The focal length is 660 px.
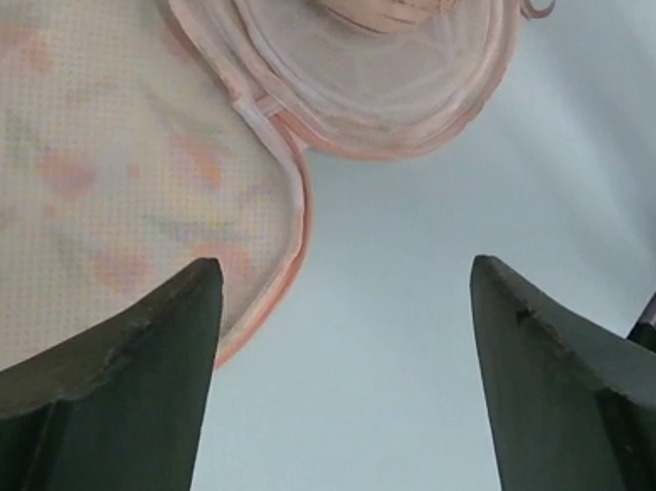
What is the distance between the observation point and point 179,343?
0.117 meters

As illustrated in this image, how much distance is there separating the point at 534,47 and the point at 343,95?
0.506ft

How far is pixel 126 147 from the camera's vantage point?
0.891 ft

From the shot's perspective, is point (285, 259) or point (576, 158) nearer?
point (285, 259)

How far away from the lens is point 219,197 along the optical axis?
292mm

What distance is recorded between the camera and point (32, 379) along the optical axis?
8.5cm

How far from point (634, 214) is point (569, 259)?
0.070 m

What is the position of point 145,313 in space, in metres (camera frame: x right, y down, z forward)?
(-0.030, 0.011, 0.111)

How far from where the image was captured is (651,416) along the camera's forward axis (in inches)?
2.51

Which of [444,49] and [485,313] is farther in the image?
[444,49]

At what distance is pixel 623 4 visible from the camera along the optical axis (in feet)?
1.397

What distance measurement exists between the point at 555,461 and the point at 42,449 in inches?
2.61

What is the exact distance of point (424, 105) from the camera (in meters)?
0.313

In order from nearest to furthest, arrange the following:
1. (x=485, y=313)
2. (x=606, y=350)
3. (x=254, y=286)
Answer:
1. (x=606, y=350)
2. (x=485, y=313)
3. (x=254, y=286)

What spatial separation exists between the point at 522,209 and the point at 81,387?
0.335 meters

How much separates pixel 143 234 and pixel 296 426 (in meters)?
0.114

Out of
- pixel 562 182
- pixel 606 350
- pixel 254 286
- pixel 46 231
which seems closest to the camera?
pixel 606 350

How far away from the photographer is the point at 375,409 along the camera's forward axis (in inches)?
13.14

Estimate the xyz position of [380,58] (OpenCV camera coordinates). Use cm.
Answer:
(2.6, -9.1, 31.1)

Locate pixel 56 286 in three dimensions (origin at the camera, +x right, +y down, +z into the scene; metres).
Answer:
(-0.105, 0.015, 0.260)

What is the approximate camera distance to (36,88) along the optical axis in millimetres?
254

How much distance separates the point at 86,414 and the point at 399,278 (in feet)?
0.883

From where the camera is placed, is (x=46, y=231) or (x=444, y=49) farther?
(x=444, y=49)
